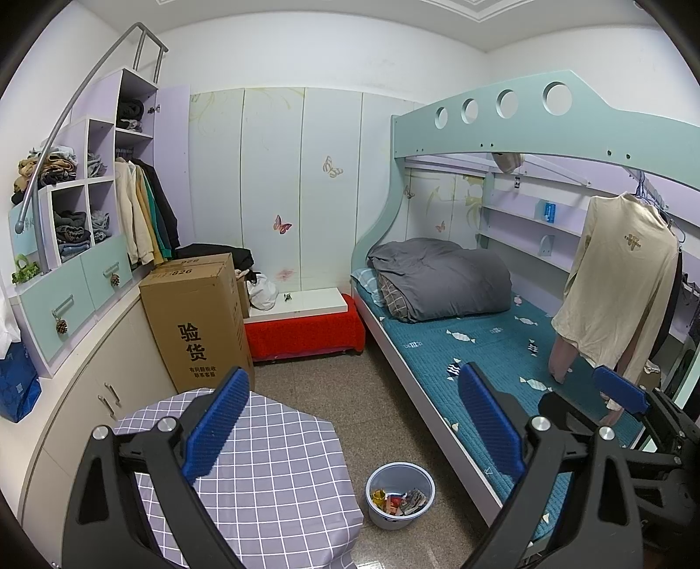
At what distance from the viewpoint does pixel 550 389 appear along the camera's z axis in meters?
0.908

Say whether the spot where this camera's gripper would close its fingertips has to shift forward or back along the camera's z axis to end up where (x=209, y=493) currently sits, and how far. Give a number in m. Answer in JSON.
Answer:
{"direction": "forward", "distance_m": 0.218}

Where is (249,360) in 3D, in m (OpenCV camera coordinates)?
(-0.619, 0.409, 1.511)

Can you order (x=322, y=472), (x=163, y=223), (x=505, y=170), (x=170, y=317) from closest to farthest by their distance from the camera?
1. (x=322, y=472)
2. (x=505, y=170)
3. (x=170, y=317)
4. (x=163, y=223)

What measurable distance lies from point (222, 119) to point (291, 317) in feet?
4.594

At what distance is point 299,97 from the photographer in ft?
4.618

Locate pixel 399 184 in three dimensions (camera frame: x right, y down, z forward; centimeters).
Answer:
(34.3, -77.1, 180.7)

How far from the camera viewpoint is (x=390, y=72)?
1465 millimetres

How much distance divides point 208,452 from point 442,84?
2407 millimetres

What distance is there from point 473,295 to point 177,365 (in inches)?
67.04

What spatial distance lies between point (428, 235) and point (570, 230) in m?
1.115

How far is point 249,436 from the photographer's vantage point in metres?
0.499

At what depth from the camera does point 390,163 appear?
1.753 meters

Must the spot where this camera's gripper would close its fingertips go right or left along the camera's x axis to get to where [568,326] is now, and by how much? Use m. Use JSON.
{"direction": "right", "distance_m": 0.798}

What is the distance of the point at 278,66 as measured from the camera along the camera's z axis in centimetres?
127.4

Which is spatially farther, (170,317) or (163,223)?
(163,223)

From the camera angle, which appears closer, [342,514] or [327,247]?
[342,514]

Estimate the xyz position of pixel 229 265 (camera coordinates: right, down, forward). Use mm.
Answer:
(-624, -135, 1268)

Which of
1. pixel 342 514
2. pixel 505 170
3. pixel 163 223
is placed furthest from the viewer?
pixel 163 223

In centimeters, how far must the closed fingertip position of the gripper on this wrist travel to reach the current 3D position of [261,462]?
47.3

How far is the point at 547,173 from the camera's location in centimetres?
136.8

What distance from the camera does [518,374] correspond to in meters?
1.042

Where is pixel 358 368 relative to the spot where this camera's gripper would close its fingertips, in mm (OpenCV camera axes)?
(47, 480, 1634)

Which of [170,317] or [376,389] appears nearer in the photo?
[170,317]

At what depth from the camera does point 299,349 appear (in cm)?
172.9

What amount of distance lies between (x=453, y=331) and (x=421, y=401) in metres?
0.502

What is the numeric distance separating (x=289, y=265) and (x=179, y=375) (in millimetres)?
1056
